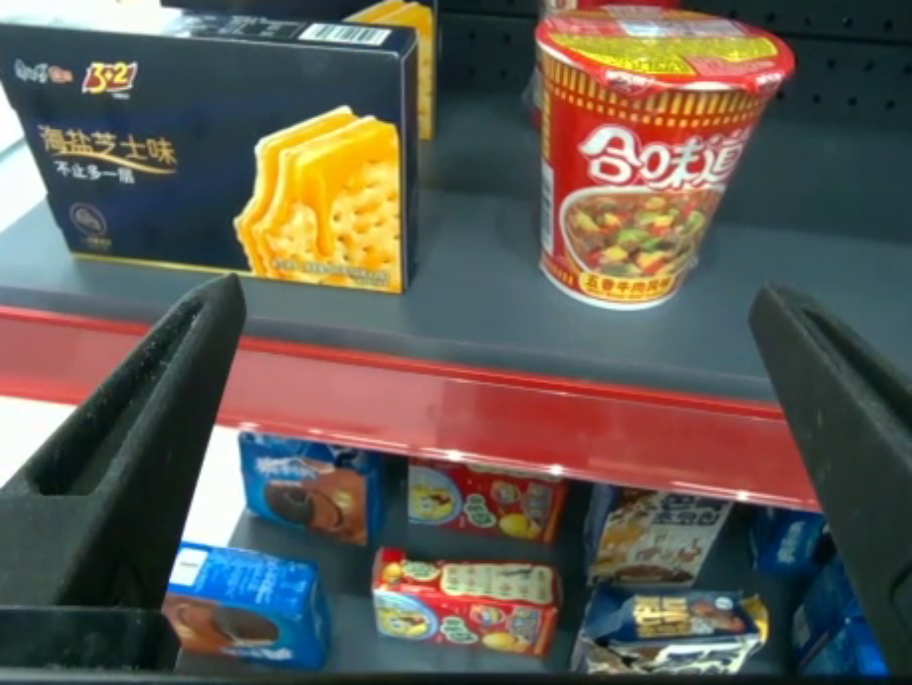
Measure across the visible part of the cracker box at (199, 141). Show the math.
True span: about 13.0 cm
Opposite edges: (190, 266), (210, 14)
Span in the image = sqrt((210 - 190)^2 + (266 - 14)^2) = 253 px
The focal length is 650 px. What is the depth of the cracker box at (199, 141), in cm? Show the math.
Distance from the camera = focal length * true span / span in the image = 650 * 13.0 / 253 = 33.4 cm
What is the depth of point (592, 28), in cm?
28.7
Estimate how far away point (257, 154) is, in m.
0.314
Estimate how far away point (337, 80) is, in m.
0.286
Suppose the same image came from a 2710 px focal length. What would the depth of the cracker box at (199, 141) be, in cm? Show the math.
Distance from the camera = focal length * true span / span in the image = 2710 * 13.0 / 253 = 139.2 cm
